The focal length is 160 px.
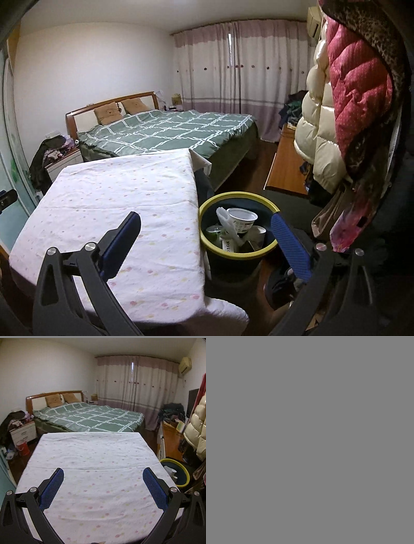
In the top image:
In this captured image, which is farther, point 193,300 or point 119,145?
point 119,145

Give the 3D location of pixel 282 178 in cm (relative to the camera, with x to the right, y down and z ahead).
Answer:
(41.0, 5.1, 77.1)

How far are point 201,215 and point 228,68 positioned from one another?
123.79 inches

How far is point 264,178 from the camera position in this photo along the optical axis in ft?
6.221

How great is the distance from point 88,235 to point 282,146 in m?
1.311

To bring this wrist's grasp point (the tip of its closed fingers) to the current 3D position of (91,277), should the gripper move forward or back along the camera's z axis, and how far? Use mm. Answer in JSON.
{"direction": "back", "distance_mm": 87}

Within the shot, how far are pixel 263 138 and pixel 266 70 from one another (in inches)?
53.23

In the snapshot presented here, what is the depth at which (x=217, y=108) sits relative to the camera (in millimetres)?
3168

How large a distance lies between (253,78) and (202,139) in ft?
7.123

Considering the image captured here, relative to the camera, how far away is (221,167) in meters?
1.345

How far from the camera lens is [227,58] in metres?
2.590

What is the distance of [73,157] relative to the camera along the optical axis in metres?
1.599

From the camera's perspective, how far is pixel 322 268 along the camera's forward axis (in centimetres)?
4.7

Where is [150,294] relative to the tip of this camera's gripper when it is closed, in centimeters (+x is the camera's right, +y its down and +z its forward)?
(-8.7, 16.1, 5.3)

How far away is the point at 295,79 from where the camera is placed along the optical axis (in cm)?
222.5

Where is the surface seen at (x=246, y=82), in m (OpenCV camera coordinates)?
(0.791, -1.671, 2.672)

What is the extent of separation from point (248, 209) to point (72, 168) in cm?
78.0

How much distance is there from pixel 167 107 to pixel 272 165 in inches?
127.84

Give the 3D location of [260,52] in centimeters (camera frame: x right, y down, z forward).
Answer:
(102.1, -218.2, 224.6)

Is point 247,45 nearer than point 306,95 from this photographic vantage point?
No

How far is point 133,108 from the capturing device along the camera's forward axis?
2525 millimetres

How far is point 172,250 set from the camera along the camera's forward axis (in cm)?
26.5

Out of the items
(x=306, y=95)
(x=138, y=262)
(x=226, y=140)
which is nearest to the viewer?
(x=138, y=262)

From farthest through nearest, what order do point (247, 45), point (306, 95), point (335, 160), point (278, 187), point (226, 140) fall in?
point (247, 45) → point (226, 140) → point (278, 187) → point (306, 95) → point (335, 160)

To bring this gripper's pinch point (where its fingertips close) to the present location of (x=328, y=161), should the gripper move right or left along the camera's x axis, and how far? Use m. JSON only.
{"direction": "right", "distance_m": 0.308}

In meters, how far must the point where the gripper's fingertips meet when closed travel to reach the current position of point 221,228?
0.338

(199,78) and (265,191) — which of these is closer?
(265,191)
